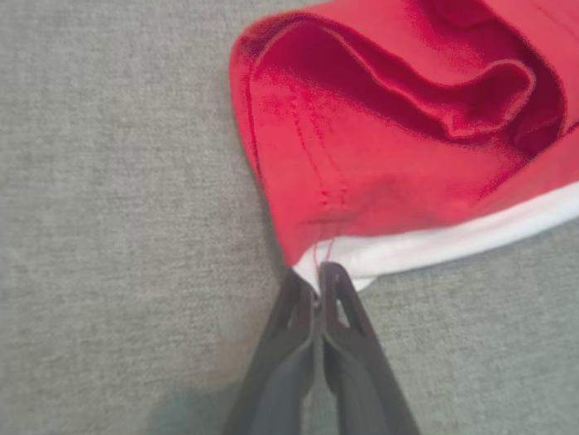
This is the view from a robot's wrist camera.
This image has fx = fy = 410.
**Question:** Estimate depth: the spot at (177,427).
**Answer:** Around 8.7 centimetres

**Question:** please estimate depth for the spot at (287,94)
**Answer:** Around 11.9 centimetres

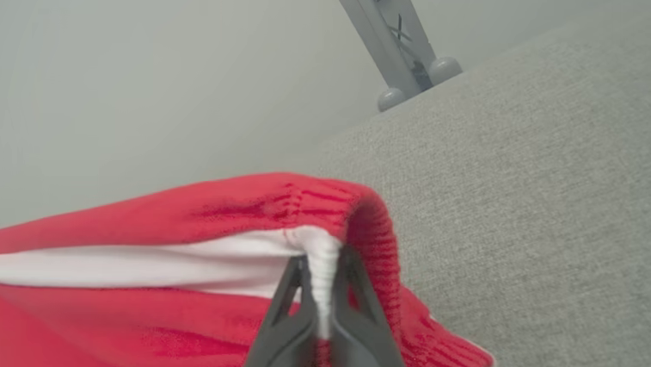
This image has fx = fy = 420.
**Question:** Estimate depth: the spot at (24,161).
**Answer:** Around 68.2 centimetres

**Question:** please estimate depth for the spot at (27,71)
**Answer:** Around 58.9 centimetres

